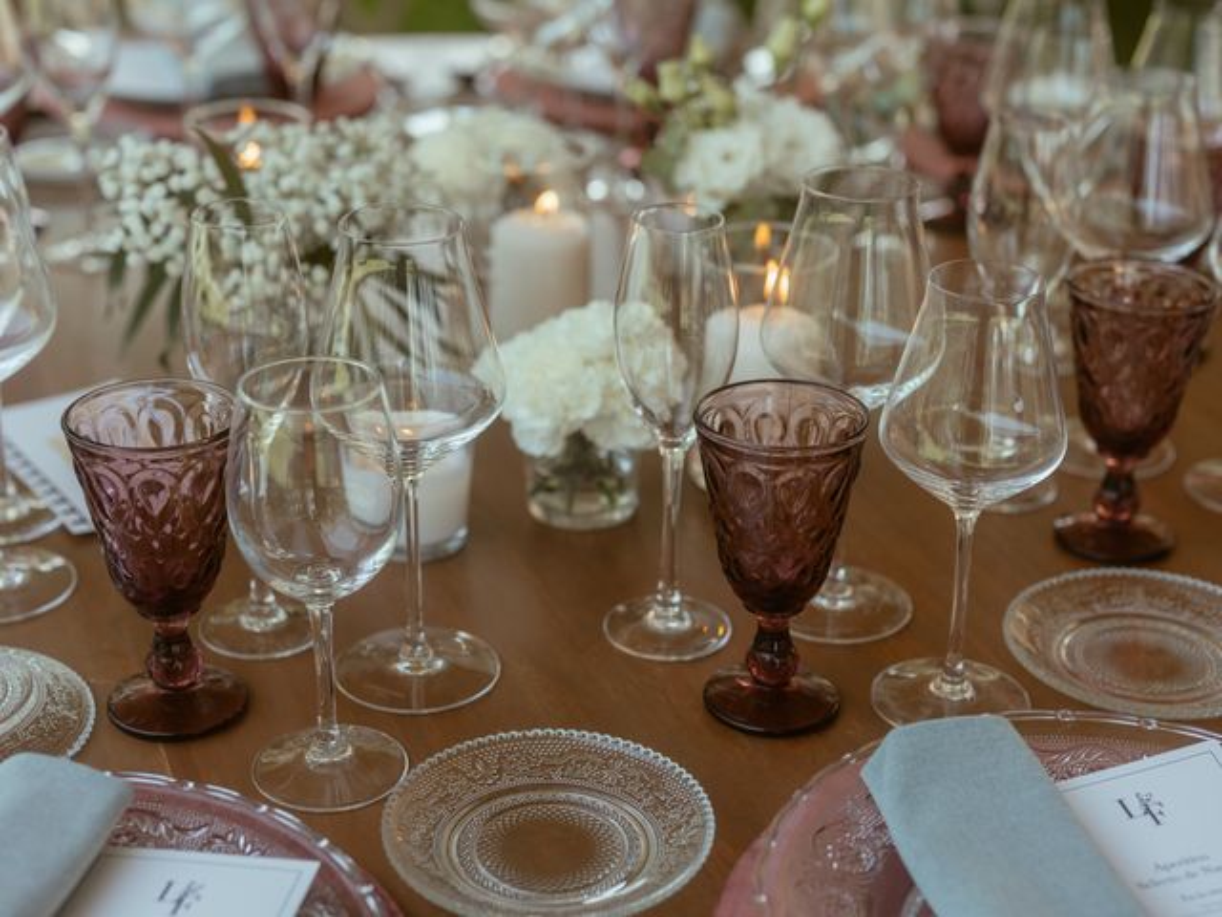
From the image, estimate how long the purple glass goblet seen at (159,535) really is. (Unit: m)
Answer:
About 0.16 metres
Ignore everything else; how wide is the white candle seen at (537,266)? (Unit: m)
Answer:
About 0.06 metres
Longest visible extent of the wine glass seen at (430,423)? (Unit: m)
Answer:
About 0.23 metres
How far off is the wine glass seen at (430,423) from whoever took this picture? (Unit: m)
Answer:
About 1.25 metres
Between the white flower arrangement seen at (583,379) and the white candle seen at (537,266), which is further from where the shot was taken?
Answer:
The white candle
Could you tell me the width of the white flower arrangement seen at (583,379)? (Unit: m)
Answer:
About 0.09 metres
